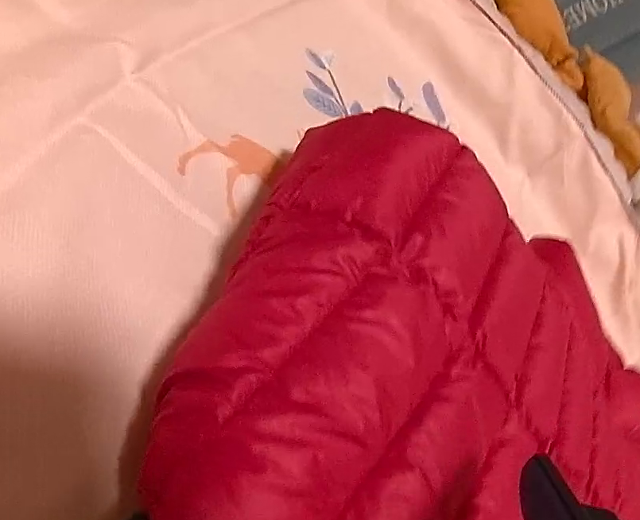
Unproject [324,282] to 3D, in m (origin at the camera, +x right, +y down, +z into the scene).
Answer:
(0.001, 0.006, 0.121)

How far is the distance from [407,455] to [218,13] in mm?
226

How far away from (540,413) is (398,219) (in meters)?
0.097

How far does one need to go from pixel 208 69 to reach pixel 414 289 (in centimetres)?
13.8

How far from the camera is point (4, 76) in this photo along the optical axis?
0.133 meters

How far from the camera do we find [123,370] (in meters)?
0.120

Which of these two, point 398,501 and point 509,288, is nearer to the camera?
point 398,501

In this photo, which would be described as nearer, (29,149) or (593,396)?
(29,149)

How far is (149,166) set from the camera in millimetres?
158

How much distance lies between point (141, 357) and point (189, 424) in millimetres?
37

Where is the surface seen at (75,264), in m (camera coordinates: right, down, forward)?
(-0.068, -0.001, 0.125)

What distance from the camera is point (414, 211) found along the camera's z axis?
0.485 feet

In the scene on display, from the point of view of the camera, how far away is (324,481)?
0.325ft

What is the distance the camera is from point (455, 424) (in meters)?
0.130

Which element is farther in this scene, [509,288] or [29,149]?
[509,288]

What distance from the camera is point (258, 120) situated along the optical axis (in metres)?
0.209

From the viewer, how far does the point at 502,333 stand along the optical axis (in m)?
0.161

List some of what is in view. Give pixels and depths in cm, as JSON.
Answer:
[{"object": "red quilted puffer jacket", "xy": [378, 337], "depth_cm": 12.2}]
